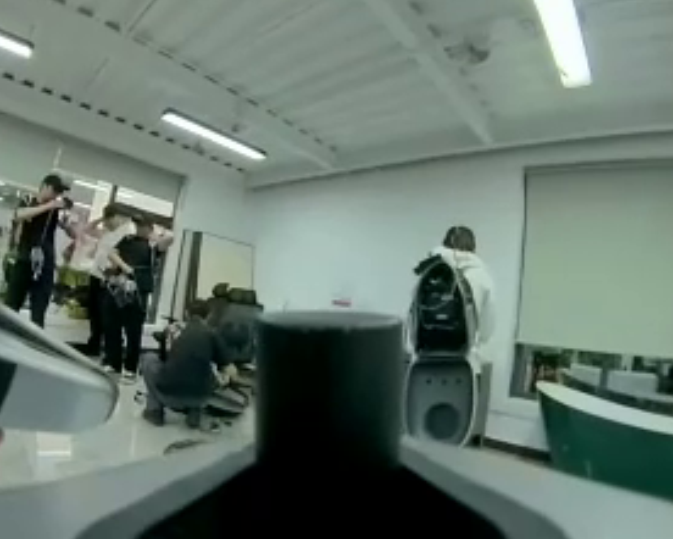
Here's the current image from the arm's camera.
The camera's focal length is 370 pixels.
Query: Camera-to-surface at (342, 140) range?
Result: 13 ft or so.
Query: Check which of the surface at (235, 101) and the surface at (135, 57) is farther from the camera.
Result: The surface at (235, 101) is more distant.
Query: Please report the distance between the lens and the surface at (208, 186).
Result: Estimated at 16 ft.
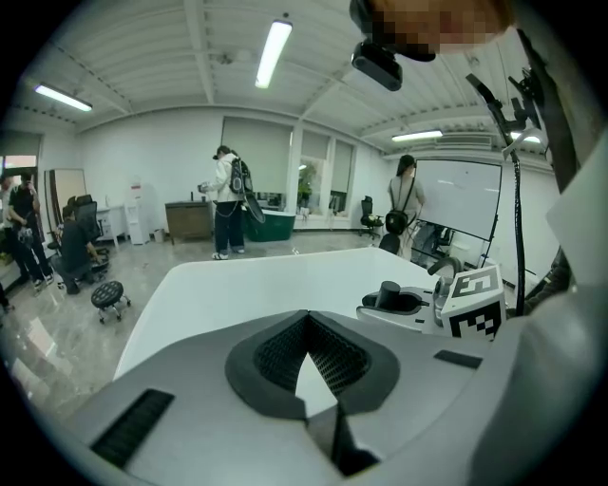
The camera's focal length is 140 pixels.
Query: Camera-to-surface at (393, 130) range?
Result: 8 ft or so.
Query: Check which of the surface at (371, 257) and the surface at (257, 226) is farther from the camera.
Result: The surface at (257, 226) is more distant.
Query: Please report the distance between the lens and the surface at (189, 254).
Result: Estimated at 6 ft.
